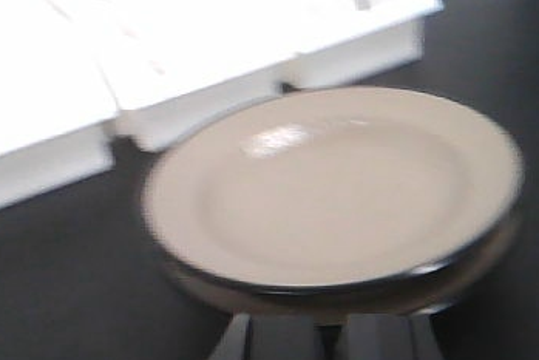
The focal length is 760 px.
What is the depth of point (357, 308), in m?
0.37
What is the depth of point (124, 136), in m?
0.66
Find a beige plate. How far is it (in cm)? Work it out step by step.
Position in the image: (325, 189)
Endpoints: (144, 210), (521, 166)
Size in the image = sqrt((521 - 144)^2 + (210 - 166)^2) = 380 px
True size: about 22.2 cm
Distance = focal length * true size / size in the image = 760 * 22.2 / 380 = 44.4 cm
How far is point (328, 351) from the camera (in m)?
0.11
